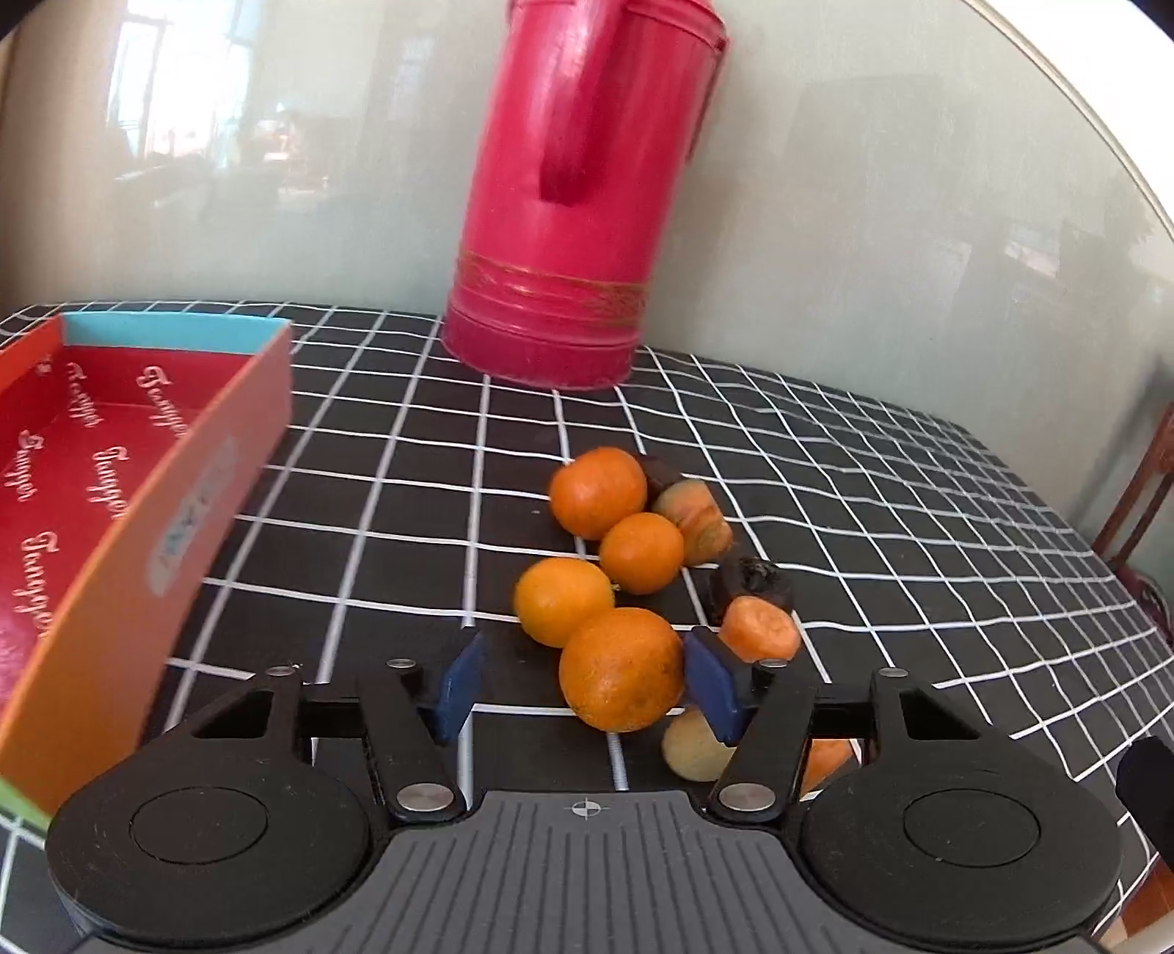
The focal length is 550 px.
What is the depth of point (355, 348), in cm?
33.9
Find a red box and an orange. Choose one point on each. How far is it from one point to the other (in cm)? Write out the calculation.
Red box: pixel (140, 425), depth ≈ 21.2 cm
Orange: pixel (621, 667), depth ≈ 14.3 cm
Gap across the image ≈ 25.4 cm
Depth gap = 21.2 − 14.3 = 6.9 cm
Total distance = √(gap across the image² + depth gap²) = √(25.4² + 6.9²) = 26.3 cm
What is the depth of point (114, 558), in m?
0.10
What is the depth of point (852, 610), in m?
0.23
